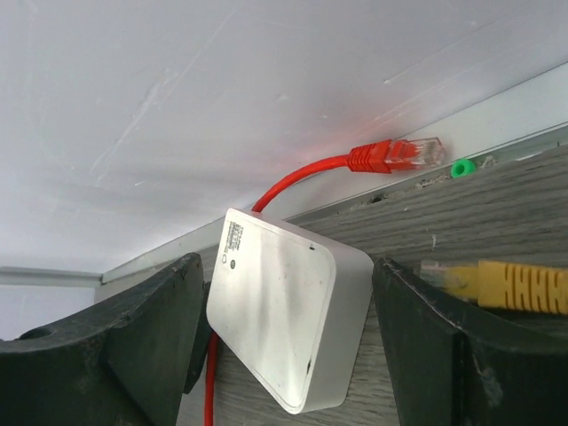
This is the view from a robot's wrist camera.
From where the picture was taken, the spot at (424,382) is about 9.2cm away.
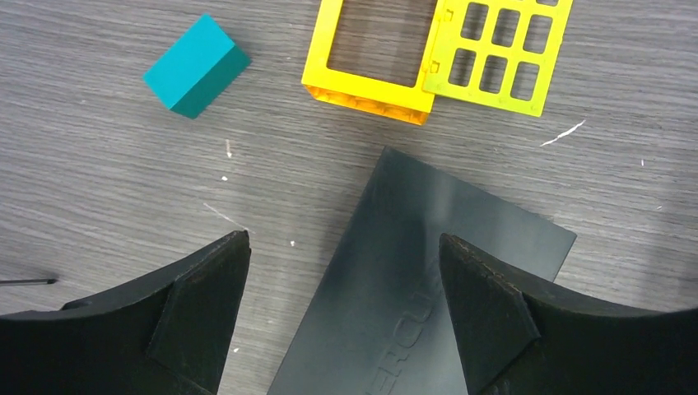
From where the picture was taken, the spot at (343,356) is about 17.6cm away.
